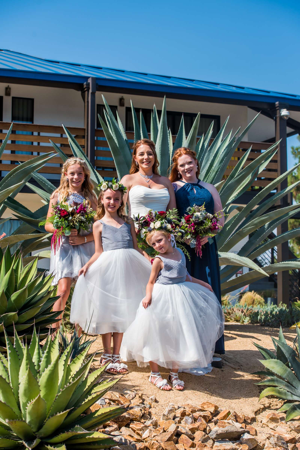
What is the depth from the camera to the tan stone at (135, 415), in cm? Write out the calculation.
Opposite edges: (126, 412), (143, 412)
True size across the view ~ 11.1 cm
Size in the image = 143 - 126 = 17 px
Focal length ~ 430 px
Depth = focal length * true size / size in the image = 430 * 11.1 / 17 = 280.8 cm
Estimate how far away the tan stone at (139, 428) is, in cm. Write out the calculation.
Opposite edges: (130, 422), (144, 432)
True size across the view ~ 10.2 cm
Size in the image = sqrt((144 - 130)**2 + (432 - 422)**2) = 17 px
Depth = focal length * true size / size in the image = 430 * 10.2 / 17 = 258.0 cm
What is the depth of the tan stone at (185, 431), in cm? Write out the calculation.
Opposite edges: (177, 428), (193, 437)
True size across the view ~ 11.1 cm
Size in the image = sqrt((193 - 177)**2 + (437 - 428)**2) = 18 px
Depth = focal length * true size / size in the image = 430 * 11.1 / 18 = 265.2 cm
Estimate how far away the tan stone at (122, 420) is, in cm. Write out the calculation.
Opposite edges: (112, 421), (131, 417)
True size across the view ~ 11.6 cm
Size in the image = sqrt((131 - 112)**2 + (421 - 417)**2) = 19 px
Depth = focal length * true size / size in the image = 430 * 11.6 / 19 = 262.5 cm
